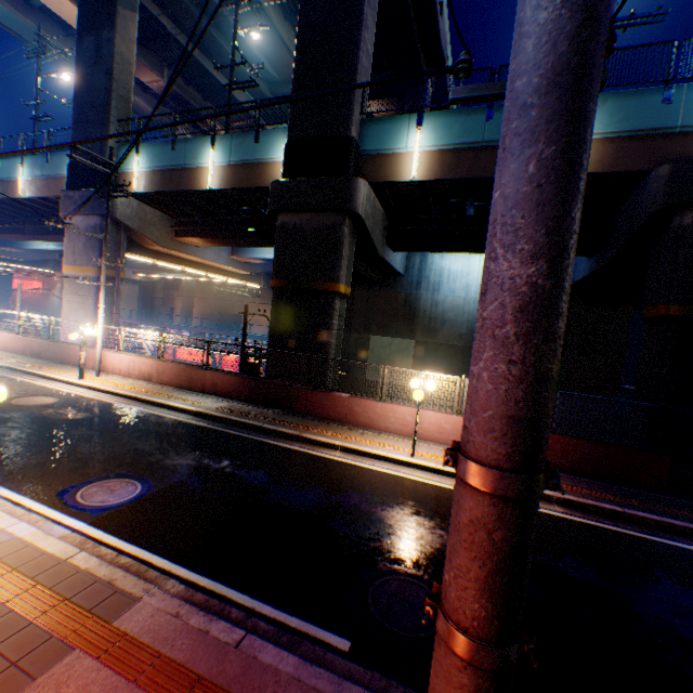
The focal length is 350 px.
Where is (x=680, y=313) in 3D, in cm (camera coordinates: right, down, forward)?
(978, -97, 1015)

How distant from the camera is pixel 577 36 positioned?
758 mm

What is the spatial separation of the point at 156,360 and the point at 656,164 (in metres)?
19.9

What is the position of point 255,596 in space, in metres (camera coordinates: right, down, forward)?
(-1.21, 3.31, 4.60)

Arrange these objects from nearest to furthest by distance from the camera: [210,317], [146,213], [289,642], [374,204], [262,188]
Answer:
[289,642]
[374,204]
[262,188]
[146,213]
[210,317]

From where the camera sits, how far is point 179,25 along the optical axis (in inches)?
993

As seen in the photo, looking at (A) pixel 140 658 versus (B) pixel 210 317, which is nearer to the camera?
(A) pixel 140 658

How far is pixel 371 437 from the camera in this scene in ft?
36.2

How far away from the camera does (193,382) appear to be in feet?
47.7

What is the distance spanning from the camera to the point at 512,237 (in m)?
0.81

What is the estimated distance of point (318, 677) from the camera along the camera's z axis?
3428 mm

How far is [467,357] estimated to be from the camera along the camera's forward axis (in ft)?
69.8

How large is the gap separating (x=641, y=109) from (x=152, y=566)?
17.2m

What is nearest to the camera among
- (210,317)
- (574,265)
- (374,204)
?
(374,204)

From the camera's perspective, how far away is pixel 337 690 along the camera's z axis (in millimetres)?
3324

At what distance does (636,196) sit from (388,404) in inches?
433

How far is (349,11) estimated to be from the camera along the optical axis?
13.5 meters

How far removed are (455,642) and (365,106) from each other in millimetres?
17374

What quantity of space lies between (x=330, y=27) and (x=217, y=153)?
7.16 metres

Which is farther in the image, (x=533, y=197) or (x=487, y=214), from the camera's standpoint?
(x=487, y=214)

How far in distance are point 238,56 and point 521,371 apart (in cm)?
3647

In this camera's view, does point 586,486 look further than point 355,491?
Yes

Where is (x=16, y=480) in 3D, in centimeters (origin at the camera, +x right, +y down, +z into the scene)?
(-645, 261, 677)
